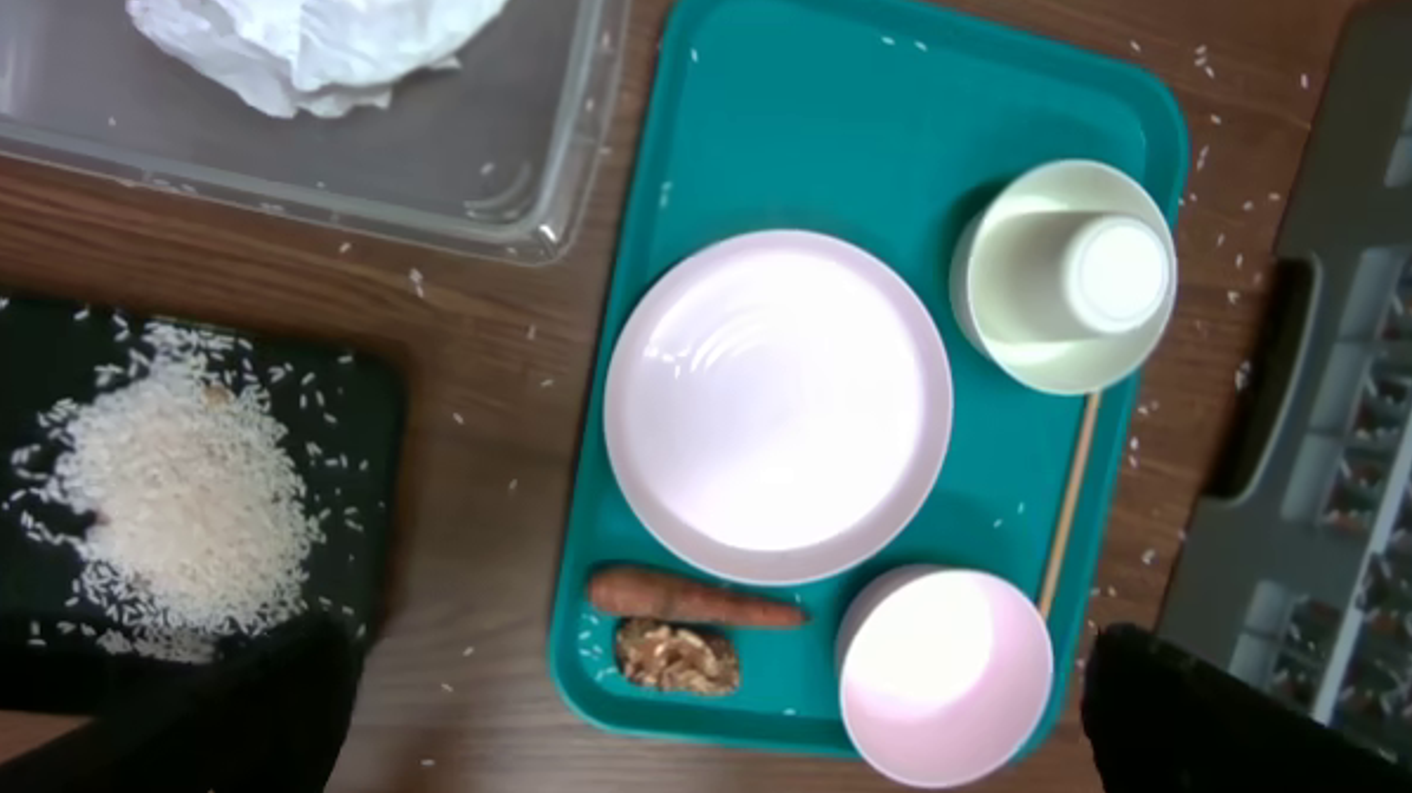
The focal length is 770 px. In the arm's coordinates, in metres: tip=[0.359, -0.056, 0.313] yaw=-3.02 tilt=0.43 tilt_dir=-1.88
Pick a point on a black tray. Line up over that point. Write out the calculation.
Black tray: at (12, 357)
Spot straight below the gripper: (609, 406)
Gap right in the image ≈ -0.277 m
Gap up in the image ≈ 0.023 m
Image right, in the arm's axes = (cos(yaw), sin(yaw)) = (cos(-3.02), sin(-3.02)) = (-0.993, -0.121)
Image up, in the arm's axes = (-sin(yaw), cos(yaw)) = (0.121, -0.993)
Move = gap right × image right + gap up × image up = -0.277 × (-0.993, -0.121) + 0.023 × (0.121, -0.993) = (0.278, 0.011) m
New position = tip + move = (0.359, -0.056) + (0.278, 0.011) = (0.637, -0.045) m
Length of the move = √(0.278² + 0.011²) = 0.278 m
Lined up already (within 0.02 m)? 0.278 ≥ 0.02, so no
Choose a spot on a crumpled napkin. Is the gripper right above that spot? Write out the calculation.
Crumpled napkin: at (322, 15)
Spot straight below the gripper: (609, 406)
Gap right in the image ≈ -0.123 m
Gap up in the image ≈ 0.171 m
Image right, in the arm's axes = (cos(yaw), sin(yaw)) = (cos(-3.02), sin(-3.02)) = (-0.993, -0.121)
Image up, in the arm's axes = (-sin(yaw), cos(yaw)) = (0.121, -0.993)
Move = gap right × image right + gap up × image up = -0.123 × (-0.993, -0.121) + 0.171 × (0.121, -0.993) = (0.143, -0.155) m
New position = tip + move = (0.359, -0.056) + (0.143, -0.155) = (0.502, -0.211) m
Length of the move = √(0.143² + (-0.155)²) = 0.211 m
Lined up (within 0.02 m)? 0.211 ≥ 0.02, so no
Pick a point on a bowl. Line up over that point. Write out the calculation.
Bowl: at (1004, 310)
Spot straight below the gripper: (609, 406)
Gap right in the image ≈ 0.195 m
Gap up in the image ≈ 0.051 m
Image right, in the arm's axes = (cos(yaw), sin(yaw)) = (cos(-3.02), sin(-3.02)) = (-0.993, -0.121)
Image up, in the arm's axes = (-sin(yaw), cos(yaw)) = (0.121, -0.993)
Move = gap right × image right + gap up × image up = 0.195 × (-0.993, -0.121) + 0.051 × (0.121, -0.993) = (-0.187, -0.074) m
New position = tip + move = (0.359, -0.056) + (-0.187, -0.074) = (0.172, -0.130) m
Length of the move = √((-0.187)² + (-0.074)²) = 0.201 m
Lined up already (within 0.02 m)? 0.201 ≥ 0.02, so no
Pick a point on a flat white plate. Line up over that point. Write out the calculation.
Flat white plate: at (780, 404)
Spot straight below the gripper: (609, 406)
Gap right in the image ≈ 0.093 m
Gap up in the image ≈ -0.001 m
Image right, in the arm's axes = (cos(yaw), sin(yaw)) = (cos(-3.02), sin(-3.02)) = (-0.993, -0.121)
Image up, in the arm's axes = (-sin(yaw), cos(yaw)) = (0.121, -0.993)
Move = gap right × image right + gap up × image up = 0.093 × (-0.993, -0.121) + (-0.001) × (0.121, -0.993) = (-0.092, -0.010) m
New position = tip + move = (0.359, -0.056) + (-0.092, -0.010) = (0.267, -0.066) m
Length of the move = √((-0.092)² + (-0.010)²) = 0.093 m
Lined up already (within 0.02 m)? 0.093 ≥ 0.02, so no
